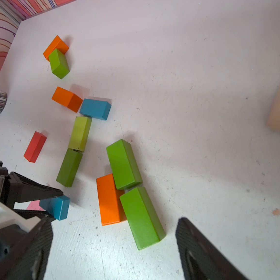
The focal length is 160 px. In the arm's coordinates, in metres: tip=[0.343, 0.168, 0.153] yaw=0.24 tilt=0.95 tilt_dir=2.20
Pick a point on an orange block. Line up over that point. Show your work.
Orange block: pixel (66, 98)
Spot straight below the gripper: (168, 215)
Error right in the image: about -0.172 m
Error up in the image: about 0.194 m
Image right, in the arm's axes = (cos(yaw), sin(yaw)) = (cos(0.24), sin(0.24)) = (0.971, 0.238)
Image up, in the arm's axes = (-sin(yaw), cos(yaw)) = (-0.238, 0.971)
Move = error right * image right + error up * image up = -0.172 * (0.971, 0.238) + 0.194 * (-0.238, 0.971) = (-0.213, 0.147) m
Goal = tip + move = (0.343, 0.168) + (-0.213, 0.147) = (0.130, 0.315) m
Length of the move = sqrt((-0.213)^2 + 0.147^2) = 0.259 m
Already lined up (within 0.02 m)? 0.259 >= 0.02, so no
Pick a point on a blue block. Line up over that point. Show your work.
Blue block: pixel (57, 206)
Spot straight below the gripper: (168, 215)
Error right in the image: about -0.164 m
Error up in the image: about 0.007 m
Image right, in the arm's axes = (cos(yaw), sin(yaw)) = (cos(0.24), sin(0.24)) = (0.971, 0.238)
Image up, in the arm's axes = (-sin(yaw), cos(yaw)) = (-0.238, 0.971)
Move = error right * image right + error up * image up = -0.164 * (0.971, 0.238) + 0.007 * (-0.238, 0.971) = (-0.161, -0.032) m
Goal = tip + move = (0.343, 0.168) + (-0.161, -0.032) = (0.182, 0.136) m
Length of the move = sqrt((-0.161)^2 + (-0.032)^2) = 0.164 m
Already lined up (within 0.02 m)? 0.164 >= 0.02, so no
